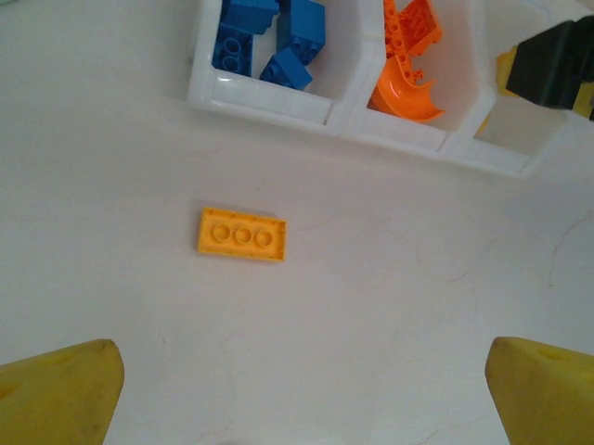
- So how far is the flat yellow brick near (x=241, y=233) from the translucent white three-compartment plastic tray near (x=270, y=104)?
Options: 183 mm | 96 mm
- 96 mm
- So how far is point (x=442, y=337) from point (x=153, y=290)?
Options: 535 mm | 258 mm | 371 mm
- 258 mm
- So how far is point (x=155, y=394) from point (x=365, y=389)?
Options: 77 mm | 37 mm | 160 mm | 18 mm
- 160 mm
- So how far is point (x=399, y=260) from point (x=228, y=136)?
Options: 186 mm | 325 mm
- 186 mm
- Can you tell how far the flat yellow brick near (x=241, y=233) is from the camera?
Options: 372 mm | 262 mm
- 262 mm
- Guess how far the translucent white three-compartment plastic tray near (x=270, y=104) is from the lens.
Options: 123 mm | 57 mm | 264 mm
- 264 mm
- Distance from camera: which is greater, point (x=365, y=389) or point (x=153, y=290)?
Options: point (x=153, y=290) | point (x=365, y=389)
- point (x=365, y=389)
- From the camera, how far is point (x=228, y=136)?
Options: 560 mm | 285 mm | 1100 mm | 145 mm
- 285 mm
